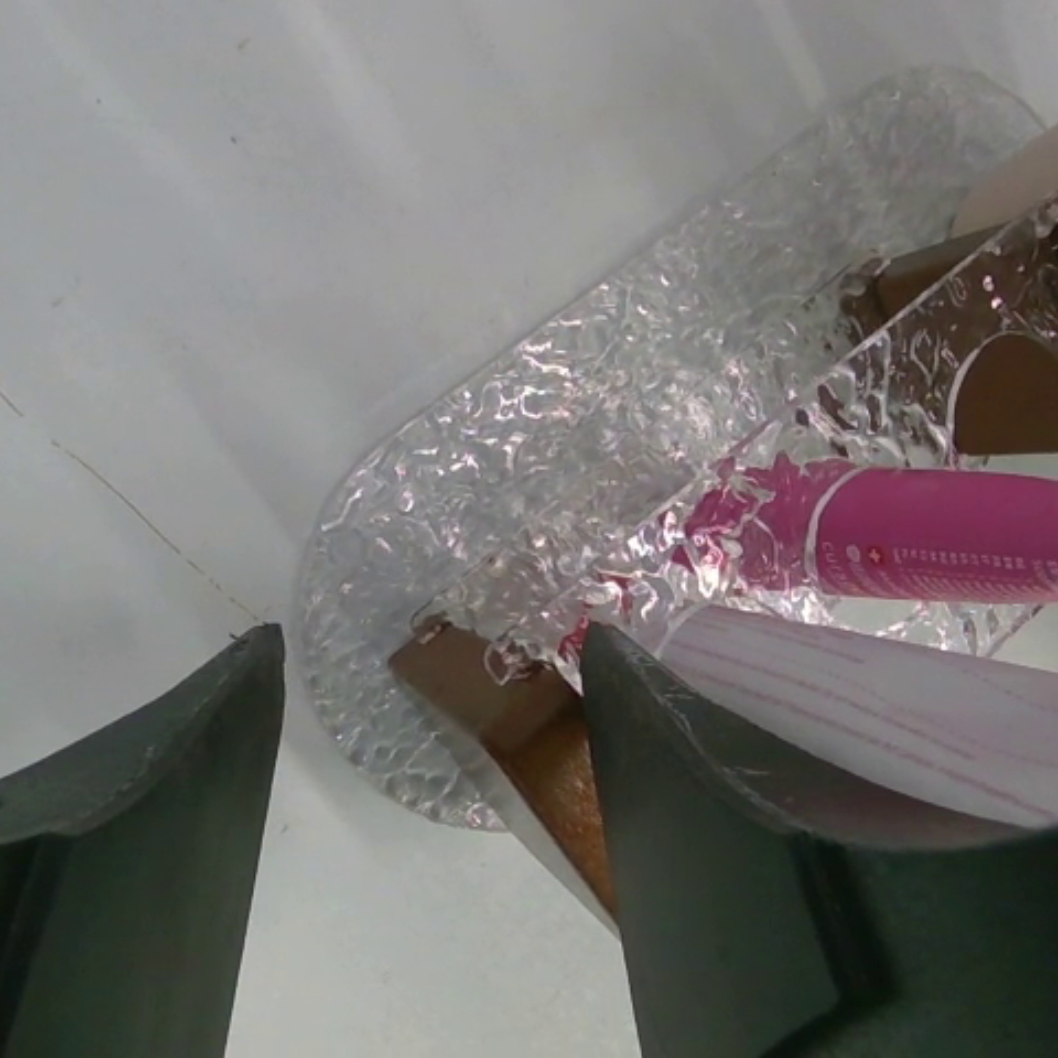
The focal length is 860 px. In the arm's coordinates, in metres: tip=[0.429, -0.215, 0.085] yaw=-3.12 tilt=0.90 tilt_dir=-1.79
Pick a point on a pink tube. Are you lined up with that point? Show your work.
Pink tube: at (981, 541)
Spot straight below the gripper: (350, 603)
Gap right in the image ≈ 0.091 m
Gap up in the image ≈ 0.016 m
Image right, in the arm's axes = (cos(yaw), sin(yaw)) = (cos(-3.12), sin(-3.12)) = (-1.000, -0.022)
Image up, in the arm's axes = (-sin(yaw), cos(yaw)) = (0.022, -1.000)
Move = gap right · image right + gap up · image up = 0.091 · (-1.000, -0.022) + 0.016 · (0.022, -1.000) = (-0.091, -0.018) m
New position = tip + move = (0.429, -0.215) + (-0.091, -0.018) = (0.338, -0.233) m
Length of the move = √((-0.091)² + (-0.018)²) = 0.093 m
Lined up (within 0.02 m)? 0.093 ≥ 0.02, so no
